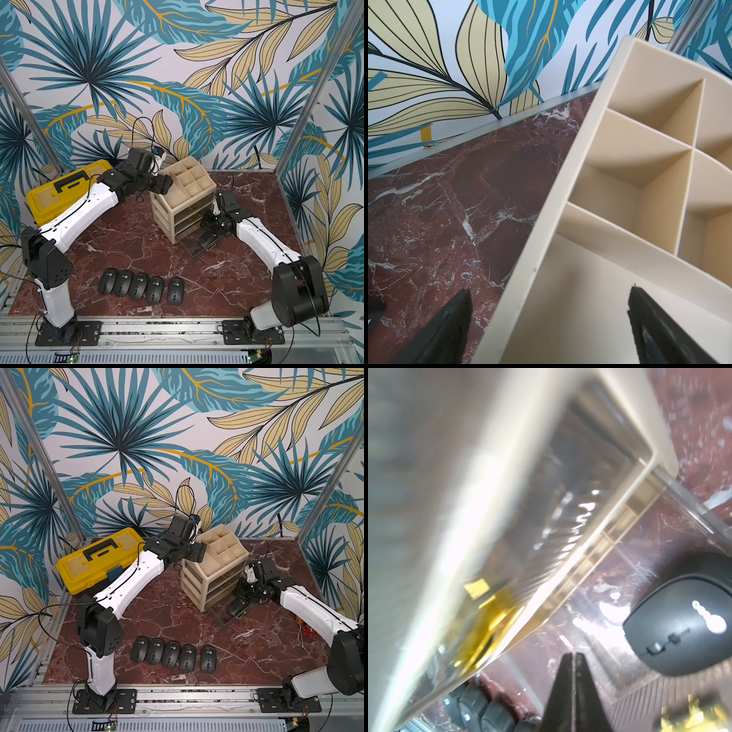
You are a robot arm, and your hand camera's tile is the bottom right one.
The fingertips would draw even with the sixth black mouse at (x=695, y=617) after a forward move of 32 millimetres.
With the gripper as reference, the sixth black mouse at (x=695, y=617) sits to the right.
